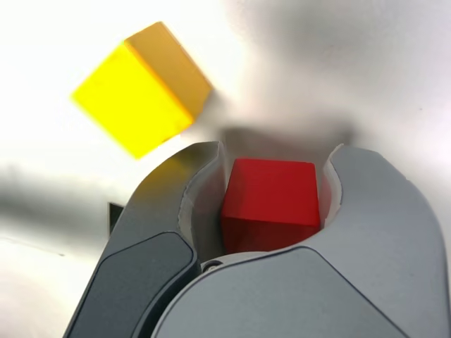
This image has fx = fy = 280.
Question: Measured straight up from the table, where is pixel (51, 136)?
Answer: 0.0 cm

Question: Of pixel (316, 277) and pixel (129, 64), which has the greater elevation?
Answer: pixel (316, 277)

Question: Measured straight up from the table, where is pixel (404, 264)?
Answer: 10.2 cm

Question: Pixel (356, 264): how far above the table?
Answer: 10.3 cm

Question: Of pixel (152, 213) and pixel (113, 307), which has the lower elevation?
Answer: pixel (152, 213)

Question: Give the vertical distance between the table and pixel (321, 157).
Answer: 0.0 cm

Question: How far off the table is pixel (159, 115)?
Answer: 4.0 cm

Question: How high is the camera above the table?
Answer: 14.0 cm

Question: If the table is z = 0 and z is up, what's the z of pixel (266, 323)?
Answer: 11.7 cm

